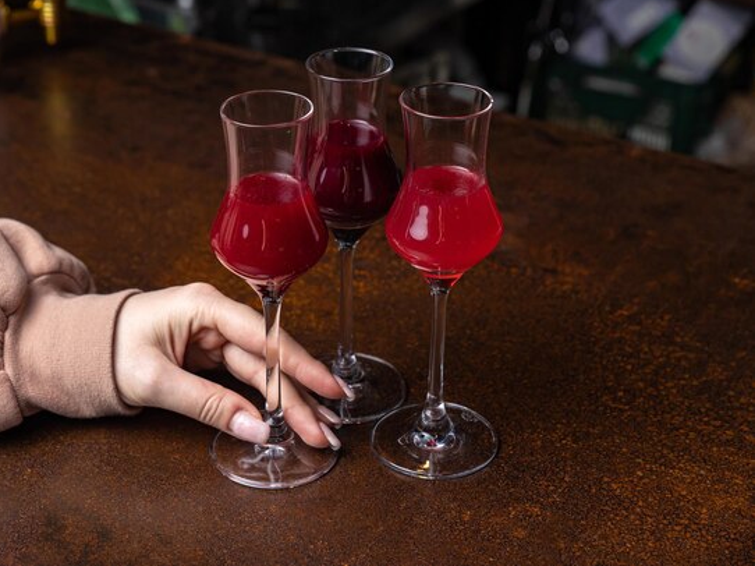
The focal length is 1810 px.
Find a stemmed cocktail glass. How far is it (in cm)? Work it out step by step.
Location: (440, 254)
Edge pixels: (432, 477), (449, 84)
Span in the image = sqrt((449 - 432)^2 + (477 - 84)^2) = 393 px
Real span ≈ 17.6 cm
Depth = focal length * real span / span in the image = 1810 * 17.6 / 393 = 81.1 cm
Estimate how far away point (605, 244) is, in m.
1.038
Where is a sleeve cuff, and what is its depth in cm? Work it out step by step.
Location: (64, 352)
Edge pixels: (50, 278), (78, 416)
Span in the image = sqrt((78 - 50)^2 + (416 - 278)^2) = 141 px
Real span ≈ 6.7 cm
Depth = focal length * real span / span in the image = 1810 * 6.7 / 141 = 86.0 cm
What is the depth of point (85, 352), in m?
0.861
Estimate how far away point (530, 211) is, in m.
1.082
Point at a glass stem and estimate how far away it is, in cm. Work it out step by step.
Location: (435, 364)
Edge pixels: (433, 434), (440, 279)
Span in the image = sqrt((440 - 433)^2 + (434 - 279)^2) = 155 px
Real span ≈ 7.3 cm
Depth = focal length * real span / span in the image = 1810 * 7.3 / 155 = 85.2 cm
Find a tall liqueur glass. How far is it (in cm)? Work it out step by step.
Location: (269, 264)
Edge pixels: (266, 91), (272, 487)
Span in the image = sqrt((272 - 266)^2 + (487 - 91)^2) = 396 px
Real span ≈ 17.5 cm
Depth = focal length * real span / span in the image = 1810 * 17.5 / 396 = 80.0 cm
